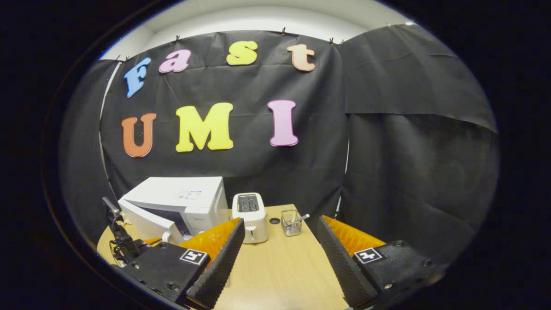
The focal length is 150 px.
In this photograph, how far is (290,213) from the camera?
627 mm

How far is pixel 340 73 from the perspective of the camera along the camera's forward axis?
0.80m

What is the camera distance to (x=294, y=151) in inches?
33.88

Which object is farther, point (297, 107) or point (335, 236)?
point (297, 107)

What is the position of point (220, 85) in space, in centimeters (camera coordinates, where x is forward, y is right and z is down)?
(74.0, -32.4, -46.8)

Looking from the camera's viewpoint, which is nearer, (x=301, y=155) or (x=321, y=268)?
(x=321, y=268)

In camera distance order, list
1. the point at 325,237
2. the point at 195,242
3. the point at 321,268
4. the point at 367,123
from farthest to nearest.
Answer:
the point at 367,123, the point at 321,268, the point at 325,237, the point at 195,242

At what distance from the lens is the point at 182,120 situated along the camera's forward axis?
2.360ft

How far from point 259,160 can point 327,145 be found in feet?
1.42

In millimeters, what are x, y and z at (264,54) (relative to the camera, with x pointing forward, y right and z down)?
(743, -73, -744)

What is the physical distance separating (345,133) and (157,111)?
1206 mm

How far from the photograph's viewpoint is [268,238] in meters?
0.51

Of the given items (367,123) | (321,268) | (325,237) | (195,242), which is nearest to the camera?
(195,242)

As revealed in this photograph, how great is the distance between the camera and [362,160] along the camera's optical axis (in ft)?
2.47

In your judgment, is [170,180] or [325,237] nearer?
[325,237]

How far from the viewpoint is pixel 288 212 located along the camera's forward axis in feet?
2.06

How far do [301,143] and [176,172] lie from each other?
0.78 m

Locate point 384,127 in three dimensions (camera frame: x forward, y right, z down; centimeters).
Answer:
(57.7, 54.6, -16.3)

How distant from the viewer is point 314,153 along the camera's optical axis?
885mm

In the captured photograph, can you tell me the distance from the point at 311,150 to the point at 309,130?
0.471ft

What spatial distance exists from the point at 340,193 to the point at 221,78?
1.18 metres

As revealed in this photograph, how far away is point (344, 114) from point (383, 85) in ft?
1.21

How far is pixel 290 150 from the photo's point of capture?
85.6 cm
